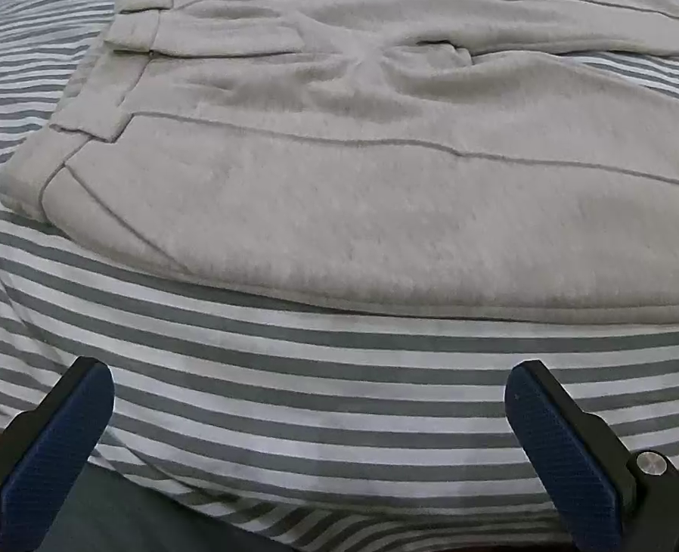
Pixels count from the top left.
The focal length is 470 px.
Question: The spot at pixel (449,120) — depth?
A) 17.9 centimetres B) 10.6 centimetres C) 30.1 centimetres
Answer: C

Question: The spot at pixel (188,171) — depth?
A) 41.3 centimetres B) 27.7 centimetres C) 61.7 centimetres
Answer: B

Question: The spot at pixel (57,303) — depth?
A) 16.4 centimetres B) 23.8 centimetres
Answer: B

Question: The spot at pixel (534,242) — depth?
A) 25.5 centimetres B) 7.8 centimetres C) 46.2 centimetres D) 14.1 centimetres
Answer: A

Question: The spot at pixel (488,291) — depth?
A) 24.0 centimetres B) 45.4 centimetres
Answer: A

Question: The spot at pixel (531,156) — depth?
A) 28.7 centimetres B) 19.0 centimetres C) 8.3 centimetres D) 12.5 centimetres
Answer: A

